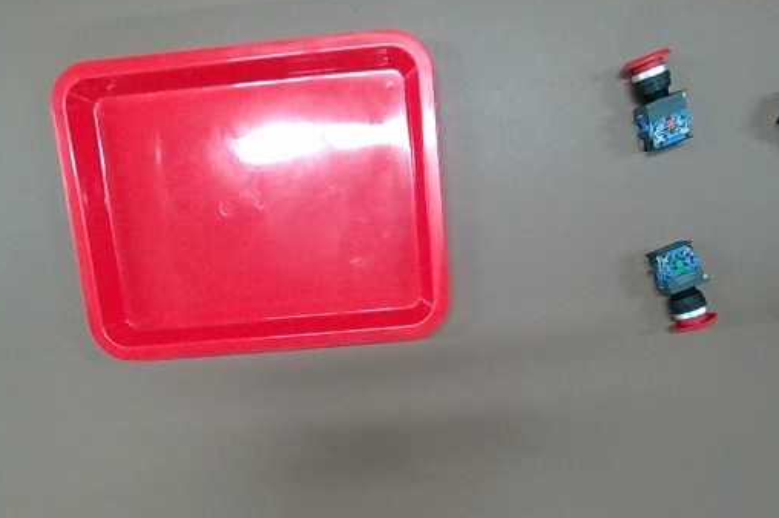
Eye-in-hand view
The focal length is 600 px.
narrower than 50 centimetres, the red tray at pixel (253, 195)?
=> yes
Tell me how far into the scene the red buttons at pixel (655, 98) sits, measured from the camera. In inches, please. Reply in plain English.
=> From where the picture was taken, the red buttons at pixel (655, 98) is about 19.8 inches away.
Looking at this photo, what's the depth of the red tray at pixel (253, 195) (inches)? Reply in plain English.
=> Seen from the camera, the red tray at pixel (253, 195) lies at a depth of 21.4 inches.
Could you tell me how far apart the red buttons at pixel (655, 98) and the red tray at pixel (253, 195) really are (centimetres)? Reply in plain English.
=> The segment joining the red buttons at pixel (655, 98) and the red tray at pixel (253, 195) has a length of 36.0 centimetres.
